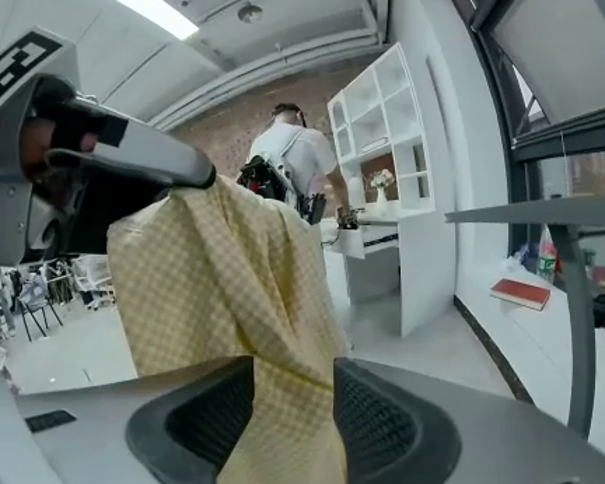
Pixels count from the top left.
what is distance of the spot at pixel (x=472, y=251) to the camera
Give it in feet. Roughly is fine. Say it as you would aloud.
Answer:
four feet
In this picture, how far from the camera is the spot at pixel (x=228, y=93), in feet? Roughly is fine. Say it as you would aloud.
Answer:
seven feet
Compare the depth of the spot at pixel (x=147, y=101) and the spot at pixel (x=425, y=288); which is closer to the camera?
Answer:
the spot at pixel (x=425, y=288)
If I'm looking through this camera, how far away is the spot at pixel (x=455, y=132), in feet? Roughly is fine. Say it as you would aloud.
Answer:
four feet
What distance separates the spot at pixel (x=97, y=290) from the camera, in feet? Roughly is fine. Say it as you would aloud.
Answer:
nine feet
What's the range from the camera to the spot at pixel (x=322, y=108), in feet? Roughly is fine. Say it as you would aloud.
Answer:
seven feet
